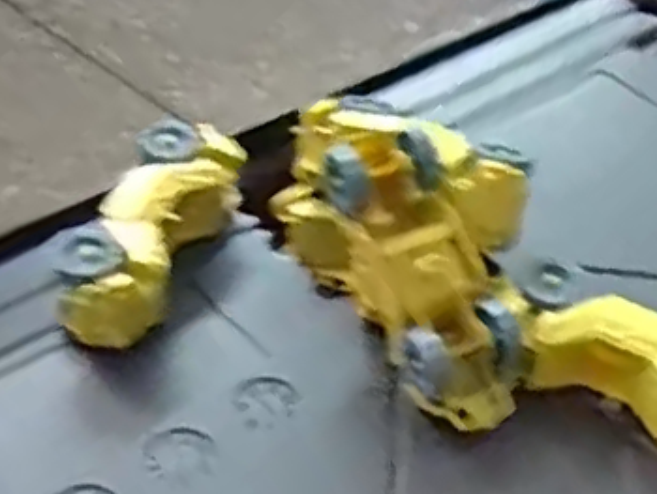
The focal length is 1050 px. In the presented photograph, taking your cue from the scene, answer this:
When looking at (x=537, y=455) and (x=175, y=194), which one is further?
(x=175, y=194)

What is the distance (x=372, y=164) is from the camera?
596mm

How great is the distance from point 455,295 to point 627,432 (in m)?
0.127

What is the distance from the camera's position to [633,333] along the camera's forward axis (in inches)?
22.56

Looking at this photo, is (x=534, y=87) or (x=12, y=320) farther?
(x=534, y=87)

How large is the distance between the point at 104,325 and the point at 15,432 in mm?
76

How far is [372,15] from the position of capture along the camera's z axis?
1.386 metres

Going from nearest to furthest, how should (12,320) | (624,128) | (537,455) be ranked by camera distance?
(537,455) < (12,320) < (624,128)

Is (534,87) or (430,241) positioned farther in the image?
(534,87)

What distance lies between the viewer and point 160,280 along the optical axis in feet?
2.009

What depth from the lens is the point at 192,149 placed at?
68.3cm

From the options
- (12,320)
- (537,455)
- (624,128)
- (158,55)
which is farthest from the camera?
(158,55)

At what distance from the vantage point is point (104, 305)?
1.966 ft

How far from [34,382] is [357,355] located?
7.37 inches

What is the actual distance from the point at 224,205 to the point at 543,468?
28.3 cm

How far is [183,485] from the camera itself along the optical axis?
566 mm

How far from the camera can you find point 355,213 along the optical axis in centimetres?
60.6

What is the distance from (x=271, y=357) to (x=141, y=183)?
0.139m

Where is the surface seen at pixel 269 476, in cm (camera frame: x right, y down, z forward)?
(-3.2, 12.5, 56.7)

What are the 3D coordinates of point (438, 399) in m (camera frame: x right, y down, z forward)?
(0.061, 0.084, 0.574)

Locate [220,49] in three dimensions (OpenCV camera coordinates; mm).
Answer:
(-137, -250, 1349)

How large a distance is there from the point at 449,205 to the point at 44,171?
0.552 m

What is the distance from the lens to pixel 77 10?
49.13 inches
